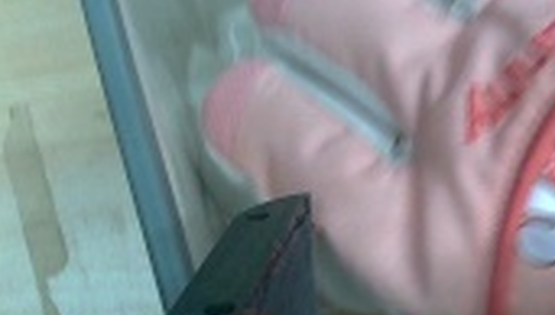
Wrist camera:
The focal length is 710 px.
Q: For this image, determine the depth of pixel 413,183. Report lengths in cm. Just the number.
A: 12.0
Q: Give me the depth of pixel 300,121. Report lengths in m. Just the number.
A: 0.138
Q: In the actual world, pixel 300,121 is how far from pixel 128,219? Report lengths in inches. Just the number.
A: 3.6
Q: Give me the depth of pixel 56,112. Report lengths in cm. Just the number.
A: 22.9
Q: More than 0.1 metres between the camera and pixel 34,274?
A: yes
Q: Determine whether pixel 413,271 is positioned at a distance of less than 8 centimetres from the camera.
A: no
